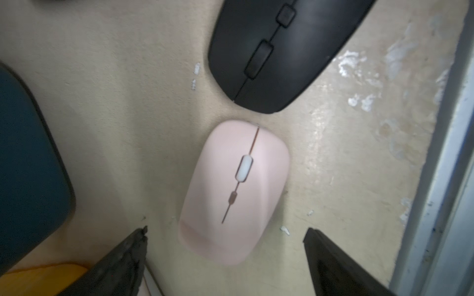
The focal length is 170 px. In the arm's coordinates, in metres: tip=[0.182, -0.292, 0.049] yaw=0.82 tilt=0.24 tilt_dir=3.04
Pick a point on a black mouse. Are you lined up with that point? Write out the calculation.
Black mouse: pixel (277, 41)
Where the gripper would land: (236, 202)
Offset right in the image ≈ 0.021 m
Offset up in the image ≈ 0.096 m
Image right, in the arm's axes = (cos(yaw), sin(yaw)) = (cos(0.82), sin(0.82)) = (0.682, 0.731)
Image up, in the arm's axes = (-sin(yaw), cos(yaw)) = (-0.731, 0.682)
Move = offset right · image right + offset up · image up = 0.021 · (0.682, 0.731) + 0.096 · (-0.731, 0.682) = (-0.056, 0.081) m
Target = tip + move = (0.182, -0.292) + (-0.056, 0.081) = (0.126, -0.211) m
Length of the move = √((-0.056)² + 0.081²) = 0.098 m
Lined up (within 0.02 m)? 0.098 ≥ 0.02, so no
